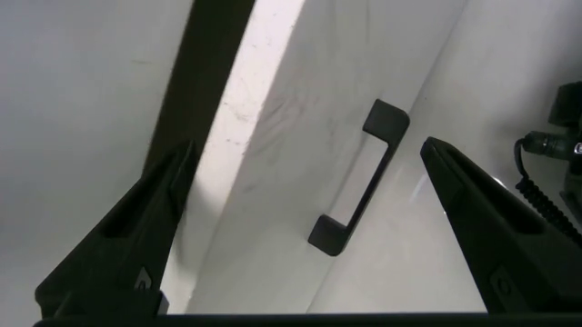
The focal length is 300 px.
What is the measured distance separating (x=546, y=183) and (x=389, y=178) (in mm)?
231

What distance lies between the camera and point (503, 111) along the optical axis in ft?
1.585

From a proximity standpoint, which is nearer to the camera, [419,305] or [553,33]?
[553,33]

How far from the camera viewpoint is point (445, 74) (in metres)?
0.519

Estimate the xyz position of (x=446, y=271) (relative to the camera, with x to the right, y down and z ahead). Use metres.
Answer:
(0.277, 0.186, 0.530)

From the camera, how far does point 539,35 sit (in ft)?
1.506

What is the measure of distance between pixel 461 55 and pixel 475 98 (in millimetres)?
78

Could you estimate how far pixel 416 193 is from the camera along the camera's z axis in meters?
0.549

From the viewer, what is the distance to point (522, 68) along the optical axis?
1.542ft

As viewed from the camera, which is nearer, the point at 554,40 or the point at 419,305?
the point at 554,40

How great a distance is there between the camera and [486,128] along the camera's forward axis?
0.495 meters

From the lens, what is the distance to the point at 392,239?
0.575m

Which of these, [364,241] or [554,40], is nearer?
[554,40]

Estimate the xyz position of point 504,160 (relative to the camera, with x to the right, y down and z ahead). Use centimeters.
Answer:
(34.7, -1.2, 48.3)

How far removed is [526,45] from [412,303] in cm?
48.2

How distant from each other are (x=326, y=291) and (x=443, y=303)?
229mm

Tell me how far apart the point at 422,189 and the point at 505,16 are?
0.311 m

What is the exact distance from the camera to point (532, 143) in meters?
0.339

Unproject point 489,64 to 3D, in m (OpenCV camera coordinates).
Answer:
(0.327, -0.171, 0.490)

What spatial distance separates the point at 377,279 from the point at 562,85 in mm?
437

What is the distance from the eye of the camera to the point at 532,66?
464mm
